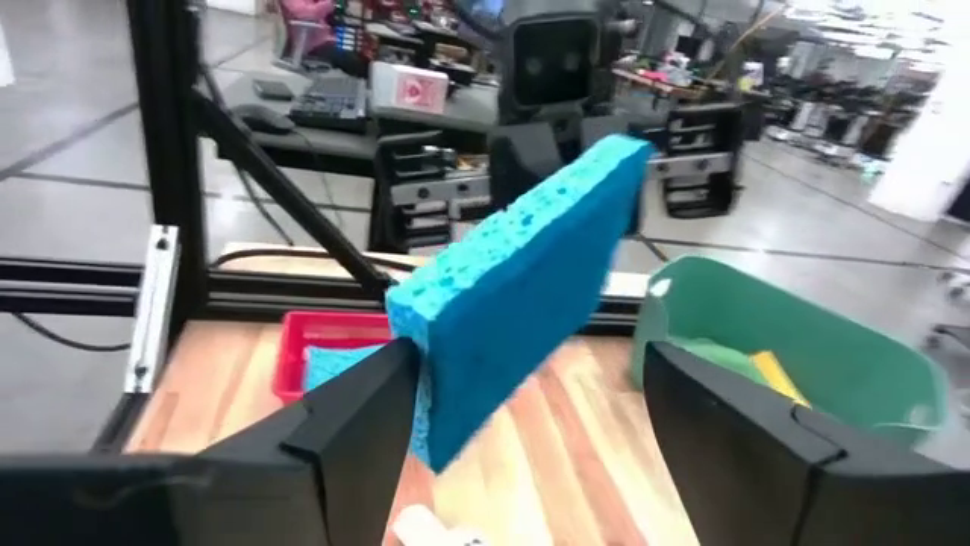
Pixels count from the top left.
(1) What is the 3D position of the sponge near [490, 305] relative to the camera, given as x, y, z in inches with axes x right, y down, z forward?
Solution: (0.0, 0.3, 4.7)
